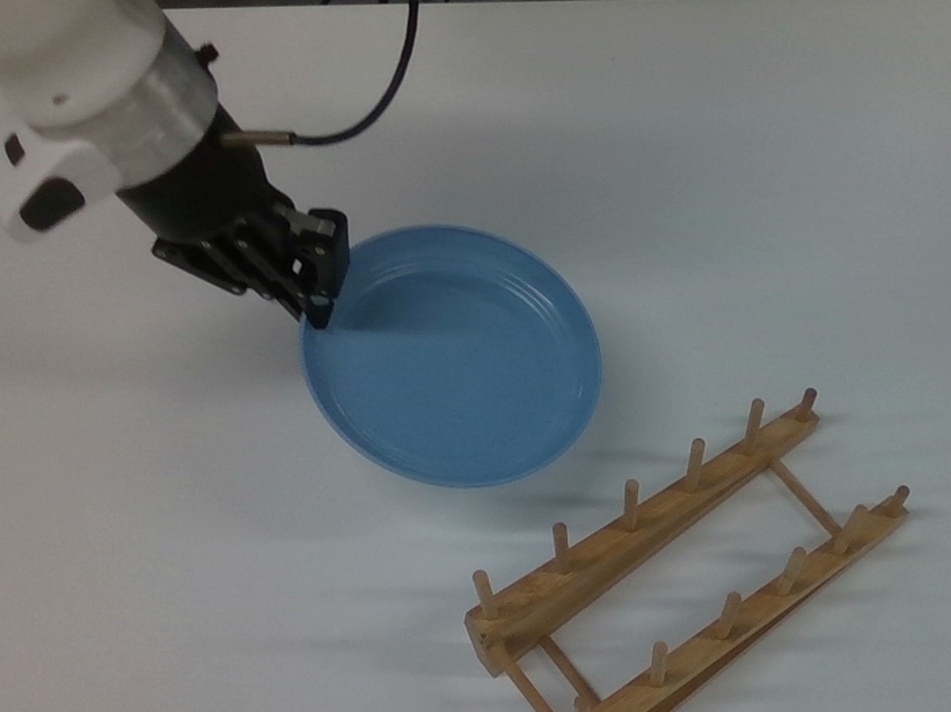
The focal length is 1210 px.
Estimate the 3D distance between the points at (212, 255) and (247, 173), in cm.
7.3
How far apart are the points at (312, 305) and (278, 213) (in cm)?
9.0
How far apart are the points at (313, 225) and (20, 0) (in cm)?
20.1
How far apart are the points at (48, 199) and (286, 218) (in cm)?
12.8
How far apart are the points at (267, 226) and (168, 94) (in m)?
0.11
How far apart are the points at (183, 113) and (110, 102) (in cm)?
3.6
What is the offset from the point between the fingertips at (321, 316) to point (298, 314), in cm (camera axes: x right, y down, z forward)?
-1.0, 0.1, -1.7
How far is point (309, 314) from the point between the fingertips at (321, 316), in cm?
2.3
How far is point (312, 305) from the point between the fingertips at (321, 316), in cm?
2.7
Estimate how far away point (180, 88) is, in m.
0.60
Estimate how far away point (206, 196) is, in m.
0.65
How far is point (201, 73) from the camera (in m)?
0.62
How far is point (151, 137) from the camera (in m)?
0.60
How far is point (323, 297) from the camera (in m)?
0.77
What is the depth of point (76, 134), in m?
0.58
